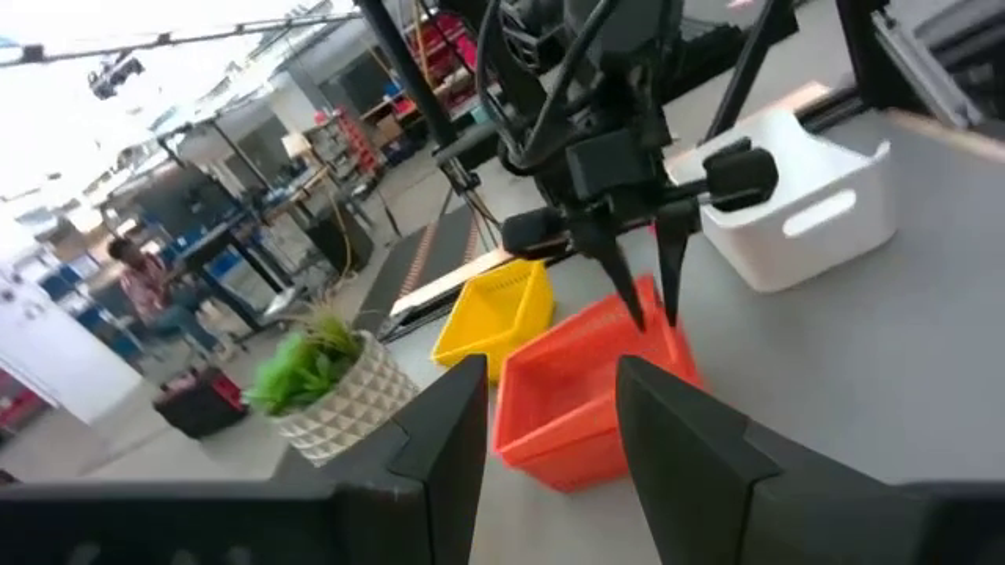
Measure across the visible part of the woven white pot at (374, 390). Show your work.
Real size ≈ 12.5 cm
Edges: (300, 451), (393, 360)
Apparent size = √((393 - 300)² + (451 - 360)²) = 130 px
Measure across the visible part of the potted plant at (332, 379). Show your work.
Real size ≈ 12.6 cm
Edges: (281, 433), (374, 338)
Apparent size = √((374 - 281)² + (433 - 338)²) = 133 px
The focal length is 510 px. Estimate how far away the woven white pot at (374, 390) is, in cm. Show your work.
Distance = focal length · real size / apparent size = 510 · 12.5 / 130 = 49.0 cm
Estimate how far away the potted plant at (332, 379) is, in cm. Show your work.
Distance = focal length · real size / apparent size = 510 · 12.6 / 133 = 48.3 cm
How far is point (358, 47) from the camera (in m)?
4.830
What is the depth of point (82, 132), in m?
4.100
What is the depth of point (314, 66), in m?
4.679
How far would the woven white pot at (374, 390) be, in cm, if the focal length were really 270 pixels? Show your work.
Distance = focal length · real size / apparent size = 270 · 12.5 / 130 = 26.0 cm
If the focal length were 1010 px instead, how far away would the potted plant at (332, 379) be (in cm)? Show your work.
Distance = focal length · real size / apparent size = 1010 · 12.6 / 133 = 95.7 cm
